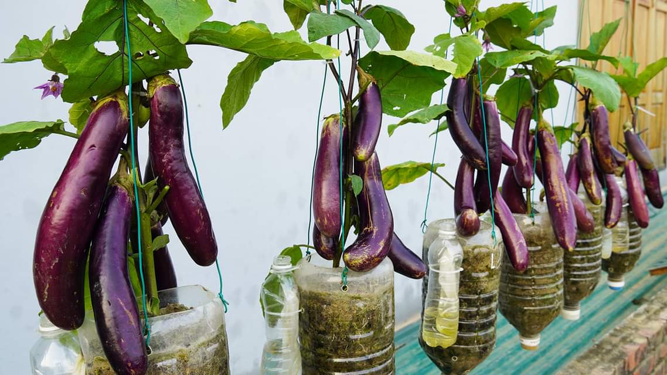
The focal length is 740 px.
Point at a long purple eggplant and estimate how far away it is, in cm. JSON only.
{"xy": [77, 213], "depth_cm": 73.5}
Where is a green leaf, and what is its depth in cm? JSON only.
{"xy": [260, 41], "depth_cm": 79.1}
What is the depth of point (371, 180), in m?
0.968
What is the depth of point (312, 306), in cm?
98.8
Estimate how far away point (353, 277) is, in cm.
96.6
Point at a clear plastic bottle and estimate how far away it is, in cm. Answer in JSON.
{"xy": [443, 289], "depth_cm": 117.2}
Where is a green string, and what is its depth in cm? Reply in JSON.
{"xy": [198, 179], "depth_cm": 87.1}
